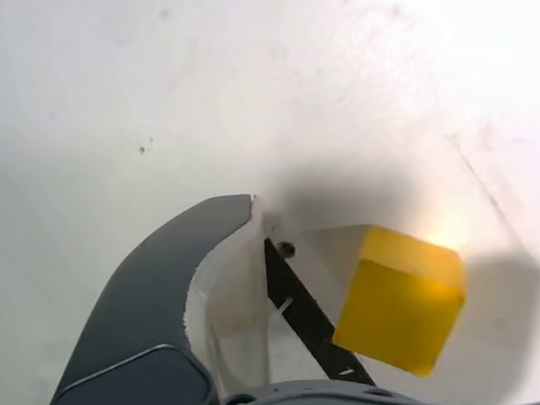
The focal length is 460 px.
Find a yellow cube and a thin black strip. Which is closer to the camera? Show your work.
Yellow cube: pixel (407, 289), depth ≈ 17.1 cm
Thin black strip: pixel (303, 314), depth ≈ 23.5 cm
Compare the depths: 17.1 < 23.5
Closer: yellow cube
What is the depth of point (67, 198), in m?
0.26
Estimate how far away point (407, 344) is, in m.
0.18
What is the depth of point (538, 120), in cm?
17.2
